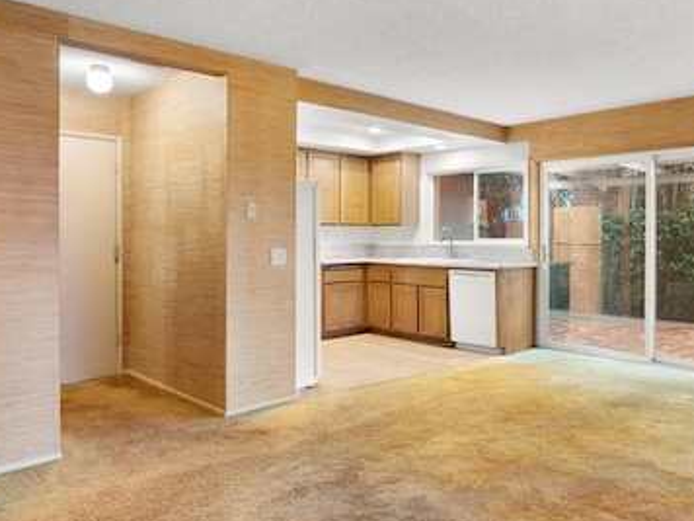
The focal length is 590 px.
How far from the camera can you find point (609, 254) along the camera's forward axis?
5728 mm

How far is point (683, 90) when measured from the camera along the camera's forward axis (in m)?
4.69

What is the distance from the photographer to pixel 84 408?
4657 millimetres

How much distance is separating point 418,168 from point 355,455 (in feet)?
16.5

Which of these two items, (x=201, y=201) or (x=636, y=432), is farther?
(x=201, y=201)

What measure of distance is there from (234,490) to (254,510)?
0.85ft

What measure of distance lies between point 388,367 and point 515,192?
8.80ft

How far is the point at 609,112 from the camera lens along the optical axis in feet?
18.2

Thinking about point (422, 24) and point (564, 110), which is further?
point (564, 110)

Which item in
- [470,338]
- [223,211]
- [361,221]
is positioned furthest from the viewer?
[361,221]

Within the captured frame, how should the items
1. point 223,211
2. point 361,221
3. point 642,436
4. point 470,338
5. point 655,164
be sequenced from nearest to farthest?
1. point 642,436
2. point 223,211
3. point 655,164
4. point 470,338
5. point 361,221

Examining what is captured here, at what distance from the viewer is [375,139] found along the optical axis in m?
7.44

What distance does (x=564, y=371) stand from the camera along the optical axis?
517cm

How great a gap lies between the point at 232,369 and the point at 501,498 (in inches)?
86.4

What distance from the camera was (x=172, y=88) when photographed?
4.88 metres

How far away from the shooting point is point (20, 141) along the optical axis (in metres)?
3.50

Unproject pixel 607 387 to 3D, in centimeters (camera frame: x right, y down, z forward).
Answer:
(211, 103, 457)

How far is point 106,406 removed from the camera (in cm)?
469

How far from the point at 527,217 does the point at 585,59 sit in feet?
8.98

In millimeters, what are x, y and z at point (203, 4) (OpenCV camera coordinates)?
(-764, -1406, 3364)

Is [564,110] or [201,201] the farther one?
[564,110]

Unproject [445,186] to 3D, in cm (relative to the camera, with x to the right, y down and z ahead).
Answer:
(132, -99, 773)

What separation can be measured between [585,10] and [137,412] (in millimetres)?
3941
